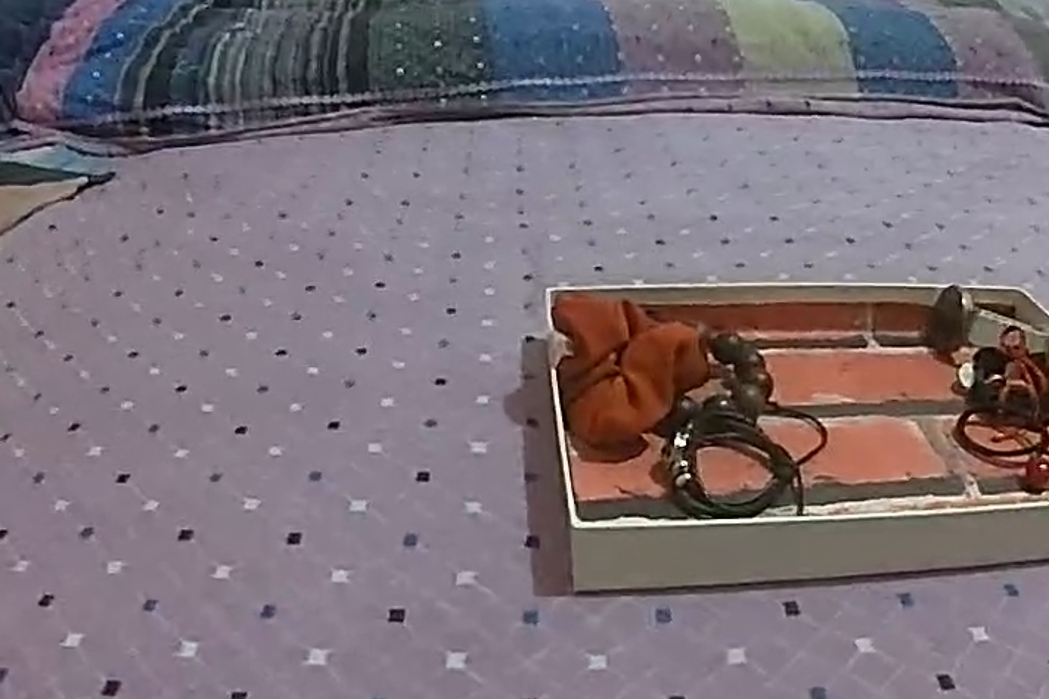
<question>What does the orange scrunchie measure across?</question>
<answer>7.8 cm</answer>
